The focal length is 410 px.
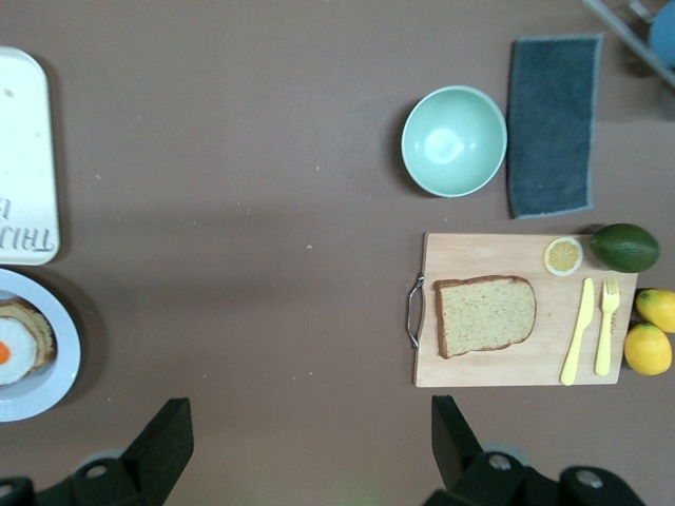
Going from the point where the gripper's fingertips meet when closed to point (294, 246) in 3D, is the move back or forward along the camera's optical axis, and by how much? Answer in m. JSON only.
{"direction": "forward", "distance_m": 0.404}

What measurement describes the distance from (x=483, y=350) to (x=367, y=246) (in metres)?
0.239

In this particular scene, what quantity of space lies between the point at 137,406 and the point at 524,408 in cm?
59.9

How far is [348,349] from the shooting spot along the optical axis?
1.989 ft

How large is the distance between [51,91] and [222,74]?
21.2 cm

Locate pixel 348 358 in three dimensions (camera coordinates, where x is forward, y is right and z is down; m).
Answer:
(0.610, 0.013, 0.156)

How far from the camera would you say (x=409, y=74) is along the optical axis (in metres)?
0.531

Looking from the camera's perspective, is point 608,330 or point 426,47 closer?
point 426,47

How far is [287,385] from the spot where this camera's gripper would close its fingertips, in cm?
47.2

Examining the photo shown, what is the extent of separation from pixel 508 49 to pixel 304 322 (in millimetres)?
465

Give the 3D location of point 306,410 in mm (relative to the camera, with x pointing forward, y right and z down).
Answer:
(622, -51, 238)

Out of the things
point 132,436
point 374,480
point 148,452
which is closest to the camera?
point 148,452

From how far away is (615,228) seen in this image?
1.791 ft

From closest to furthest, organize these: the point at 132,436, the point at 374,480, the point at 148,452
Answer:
the point at 148,452 < the point at 132,436 < the point at 374,480

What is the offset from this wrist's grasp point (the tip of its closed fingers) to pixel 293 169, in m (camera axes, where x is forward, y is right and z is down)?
(0.382, -0.051, -0.174)

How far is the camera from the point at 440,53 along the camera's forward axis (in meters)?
0.529

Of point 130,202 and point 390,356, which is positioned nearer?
point 130,202

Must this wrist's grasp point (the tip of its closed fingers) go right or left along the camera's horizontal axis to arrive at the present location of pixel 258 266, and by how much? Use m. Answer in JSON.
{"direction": "left", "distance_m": 0.102}

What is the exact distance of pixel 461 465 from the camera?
112 millimetres

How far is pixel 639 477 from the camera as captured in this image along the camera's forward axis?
696 mm

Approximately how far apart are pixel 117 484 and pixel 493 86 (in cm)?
58.7

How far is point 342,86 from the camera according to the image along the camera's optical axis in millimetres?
528

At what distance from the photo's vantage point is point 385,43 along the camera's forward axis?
1.710 feet

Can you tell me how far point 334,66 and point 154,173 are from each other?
272mm

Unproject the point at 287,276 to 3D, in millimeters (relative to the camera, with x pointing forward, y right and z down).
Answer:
(576, -74, 31)

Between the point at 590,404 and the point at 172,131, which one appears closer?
the point at 172,131

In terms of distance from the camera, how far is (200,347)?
1.929 feet
